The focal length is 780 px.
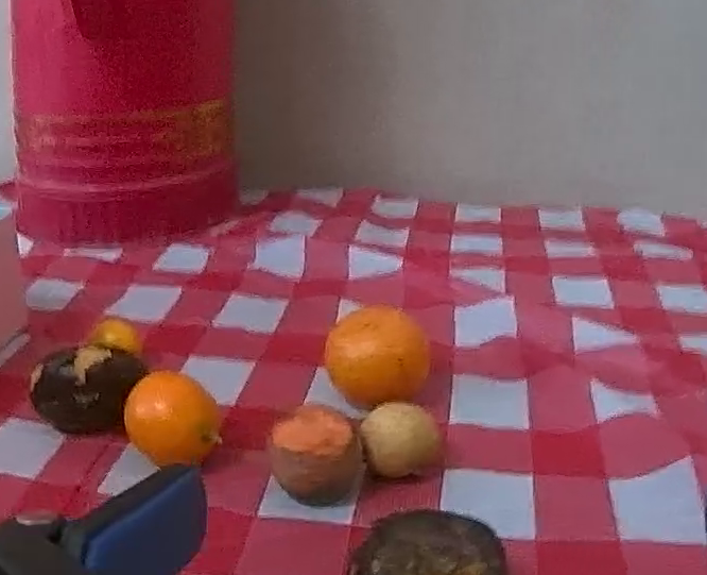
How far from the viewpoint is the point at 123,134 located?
1.434 feet

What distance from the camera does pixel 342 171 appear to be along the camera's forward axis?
57.7 centimetres

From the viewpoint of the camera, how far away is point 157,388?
25.7 cm

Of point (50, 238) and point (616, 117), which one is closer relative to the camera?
point (50, 238)

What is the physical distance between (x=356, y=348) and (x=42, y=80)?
0.897 feet

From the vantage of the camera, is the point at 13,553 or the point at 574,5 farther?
the point at 574,5

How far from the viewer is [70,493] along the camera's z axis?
0.246 metres

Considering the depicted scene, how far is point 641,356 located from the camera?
32.2 centimetres

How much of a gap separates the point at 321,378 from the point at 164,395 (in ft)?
0.273

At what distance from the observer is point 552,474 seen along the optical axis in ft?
0.848

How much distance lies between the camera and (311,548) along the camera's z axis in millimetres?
225

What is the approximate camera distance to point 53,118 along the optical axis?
43.5 cm

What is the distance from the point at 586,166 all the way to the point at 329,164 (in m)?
0.187

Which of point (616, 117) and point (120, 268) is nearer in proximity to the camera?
point (120, 268)

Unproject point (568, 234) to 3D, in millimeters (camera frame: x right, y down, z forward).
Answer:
(134, -34, 484)

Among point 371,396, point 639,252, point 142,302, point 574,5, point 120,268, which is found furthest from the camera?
point 574,5

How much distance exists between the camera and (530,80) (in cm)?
53.3

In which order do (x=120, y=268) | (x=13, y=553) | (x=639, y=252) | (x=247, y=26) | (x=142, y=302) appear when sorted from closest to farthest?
(x=13, y=553)
(x=142, y=302)
(x=120, y=268)
(x=639, y=252)
(x=247, y=26)

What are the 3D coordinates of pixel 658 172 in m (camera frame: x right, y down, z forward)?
(0.220, -0.084, 0.541)

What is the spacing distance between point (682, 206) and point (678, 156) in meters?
0.038

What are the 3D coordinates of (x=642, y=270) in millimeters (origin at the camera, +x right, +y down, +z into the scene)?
(163, -10, 427)

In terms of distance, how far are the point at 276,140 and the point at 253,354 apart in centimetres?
27.3

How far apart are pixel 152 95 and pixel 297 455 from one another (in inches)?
10.86
